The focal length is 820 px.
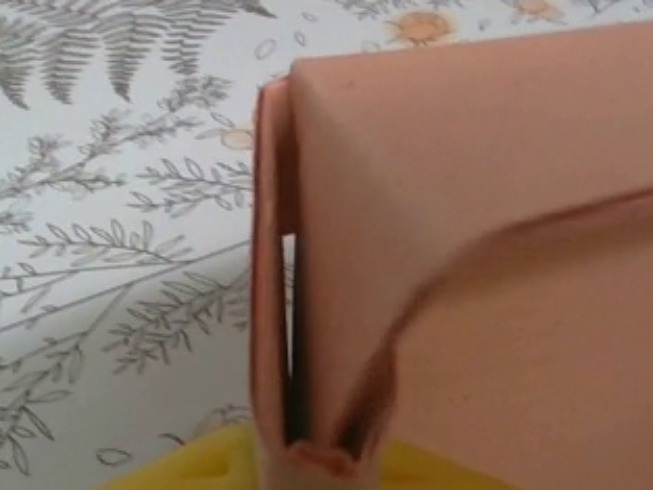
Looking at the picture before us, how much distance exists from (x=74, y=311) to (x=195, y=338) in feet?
0.095

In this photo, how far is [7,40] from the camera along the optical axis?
266 mm

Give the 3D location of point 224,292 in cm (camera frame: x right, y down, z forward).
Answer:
(-2.4, 1.1, 18.7)

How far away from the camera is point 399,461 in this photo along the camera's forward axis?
8.2cm

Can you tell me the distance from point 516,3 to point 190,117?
0.434 ft

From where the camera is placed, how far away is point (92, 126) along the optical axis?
0.232 metres

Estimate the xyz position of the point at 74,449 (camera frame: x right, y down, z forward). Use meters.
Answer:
(-0.049, 0.039, 0.158)

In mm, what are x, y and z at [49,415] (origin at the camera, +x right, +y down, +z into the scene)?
(-55, 34, 163)

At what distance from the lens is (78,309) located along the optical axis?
18.3 cm

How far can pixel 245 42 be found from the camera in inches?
10.57

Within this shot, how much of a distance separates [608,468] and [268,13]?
0.202 meters

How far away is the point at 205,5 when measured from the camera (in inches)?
11.27

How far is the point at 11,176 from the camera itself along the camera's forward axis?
215mm

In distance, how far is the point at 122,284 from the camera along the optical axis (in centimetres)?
18.8

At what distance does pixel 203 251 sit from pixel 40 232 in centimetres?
4.2

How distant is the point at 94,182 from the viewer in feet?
0.702

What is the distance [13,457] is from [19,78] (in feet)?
0.449
